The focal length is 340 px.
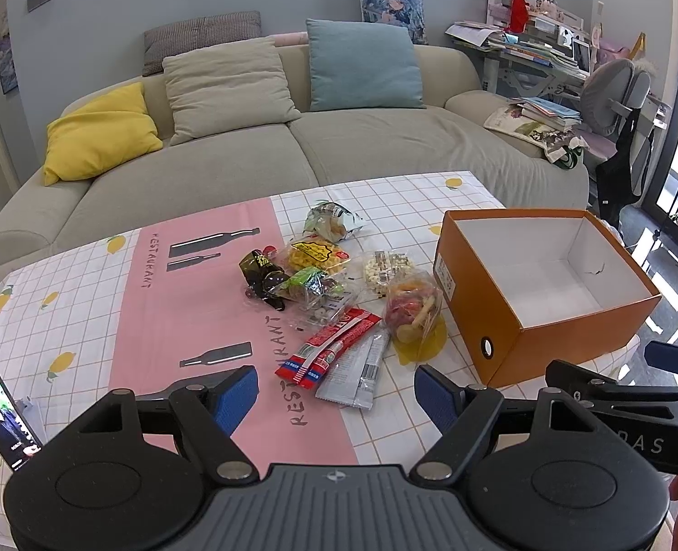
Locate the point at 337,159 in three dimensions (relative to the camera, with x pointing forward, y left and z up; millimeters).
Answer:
(856, 3, 304)

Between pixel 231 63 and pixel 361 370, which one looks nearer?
pixel 361 370

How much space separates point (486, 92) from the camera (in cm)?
131.8

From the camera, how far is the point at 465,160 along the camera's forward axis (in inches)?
34.74

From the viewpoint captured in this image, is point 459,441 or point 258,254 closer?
point 459,441

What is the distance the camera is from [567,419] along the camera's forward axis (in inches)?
2.93

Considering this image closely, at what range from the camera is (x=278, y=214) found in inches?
25.86

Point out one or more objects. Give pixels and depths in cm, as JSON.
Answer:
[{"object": "silver pack", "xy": [357, 374], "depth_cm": 38.1}, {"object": "sofa", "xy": [288, 137], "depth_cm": 99.0}, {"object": "empty orange box", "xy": [502, 310], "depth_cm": 32.5}, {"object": "yellow bag", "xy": [316, 255], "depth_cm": 50.5}, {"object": "green-white bag", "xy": [332, 219], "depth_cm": 53.8}, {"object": "red stick pack", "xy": [329, 349], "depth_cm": 39.1}]

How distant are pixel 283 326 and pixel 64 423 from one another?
35.2 centimetres

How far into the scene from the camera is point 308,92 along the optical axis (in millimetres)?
1182

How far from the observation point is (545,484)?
4.7 cm

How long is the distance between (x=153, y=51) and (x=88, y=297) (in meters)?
1.128

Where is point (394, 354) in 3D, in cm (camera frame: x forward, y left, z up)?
(41.6, -7.0, -9.8)

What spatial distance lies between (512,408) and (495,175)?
975 mm

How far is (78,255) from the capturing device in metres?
0.590

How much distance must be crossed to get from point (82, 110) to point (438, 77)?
1.496 meters

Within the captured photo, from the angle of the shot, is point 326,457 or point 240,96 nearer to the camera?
point 326,457

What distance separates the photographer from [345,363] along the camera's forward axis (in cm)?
39.2
